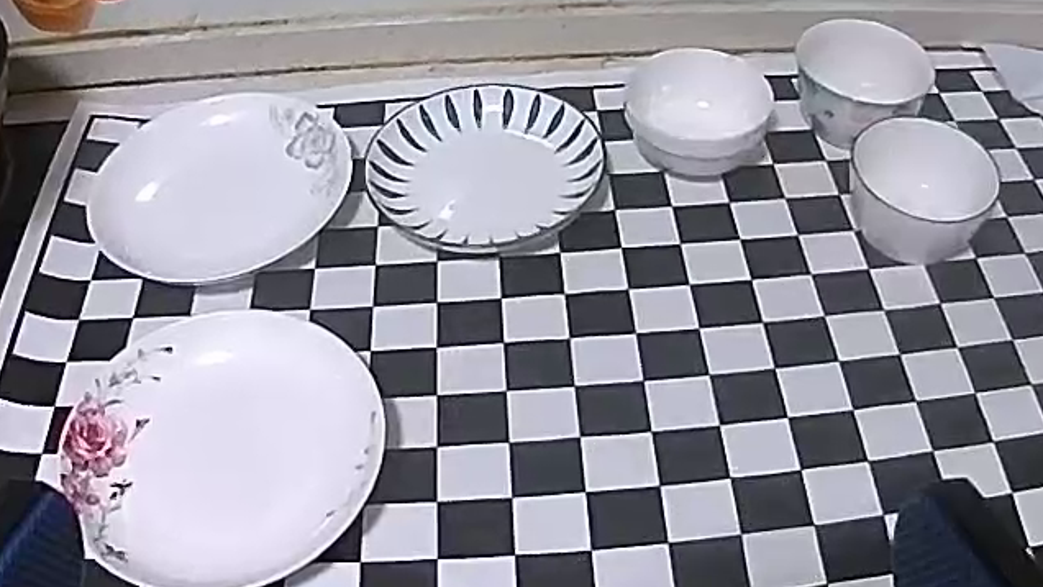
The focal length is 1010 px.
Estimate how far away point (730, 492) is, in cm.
46.9
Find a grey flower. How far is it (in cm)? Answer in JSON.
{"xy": [310, 136], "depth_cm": 67.6}
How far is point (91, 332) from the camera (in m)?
0.567
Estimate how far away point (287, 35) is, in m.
0.739
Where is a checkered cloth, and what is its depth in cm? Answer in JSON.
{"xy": [640, 392], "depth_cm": 51.7}
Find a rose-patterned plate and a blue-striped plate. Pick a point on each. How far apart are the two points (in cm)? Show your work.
Rose-patterned plate: pixel (228, 448), depth ≈ 50.4 cm
Blue-striped plate: pixel (484, 168), depth ≈ 65.9 cm
Gap across the image ≈ 20.1 cm
Depth gap = 65.9 - 50.4 = 15.5 cm
Total distance = √(gap across the image² + depth gap²) = √(20.1² + 15.5²) = 25.4 cm
